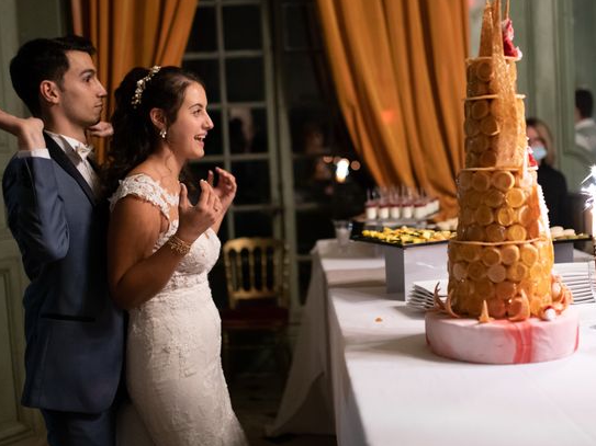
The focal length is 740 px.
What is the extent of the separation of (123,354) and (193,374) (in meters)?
0.21

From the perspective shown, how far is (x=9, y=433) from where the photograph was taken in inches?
147

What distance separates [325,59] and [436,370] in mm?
3575

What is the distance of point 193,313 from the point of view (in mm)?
2137

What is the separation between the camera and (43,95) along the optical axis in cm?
213

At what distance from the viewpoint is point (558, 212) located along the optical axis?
4.50m

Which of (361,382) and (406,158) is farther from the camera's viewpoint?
(406,158)

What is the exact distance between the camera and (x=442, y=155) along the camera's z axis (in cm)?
469

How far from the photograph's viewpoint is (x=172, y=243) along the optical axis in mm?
1898

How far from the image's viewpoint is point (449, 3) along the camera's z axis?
15.2 feet

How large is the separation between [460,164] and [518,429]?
11.6ft

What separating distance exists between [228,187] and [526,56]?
321 centimetres

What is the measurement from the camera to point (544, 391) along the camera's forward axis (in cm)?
151

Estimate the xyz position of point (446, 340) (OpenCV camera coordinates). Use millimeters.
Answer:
(357, 283, 1770)

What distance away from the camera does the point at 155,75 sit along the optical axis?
2.21m

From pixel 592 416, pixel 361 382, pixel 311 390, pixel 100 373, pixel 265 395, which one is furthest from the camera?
pixel 265 395

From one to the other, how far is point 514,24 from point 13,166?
12.4 ft

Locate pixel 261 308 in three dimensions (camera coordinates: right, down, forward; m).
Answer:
(-0.22, 0.51, 4.42)

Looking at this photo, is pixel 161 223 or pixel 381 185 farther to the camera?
pixel 381 185

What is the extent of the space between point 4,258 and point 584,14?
12.5ft

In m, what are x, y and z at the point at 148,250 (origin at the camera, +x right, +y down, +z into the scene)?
(-0.40, 0.07, 2.00)

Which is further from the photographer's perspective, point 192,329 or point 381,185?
point 381,185

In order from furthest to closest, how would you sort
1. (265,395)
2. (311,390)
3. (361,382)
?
(265,395) > (311,390) > (361,382)
